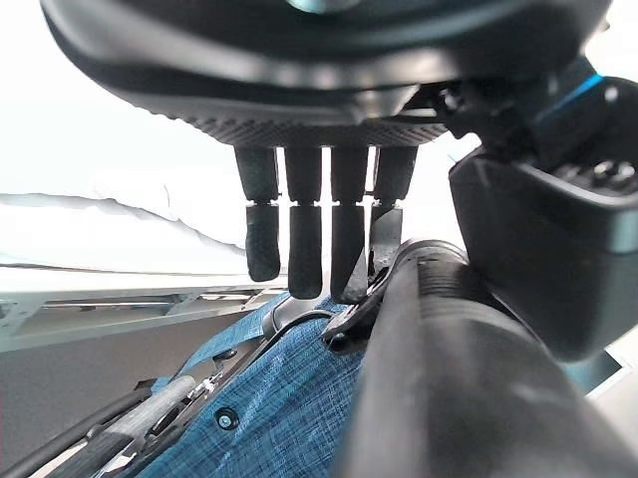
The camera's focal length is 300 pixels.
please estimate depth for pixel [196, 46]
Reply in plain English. Pixel [196, 46] sits 5cm from the camera.
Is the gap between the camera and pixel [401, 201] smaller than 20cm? Yes.
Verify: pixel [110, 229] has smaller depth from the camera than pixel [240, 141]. No.
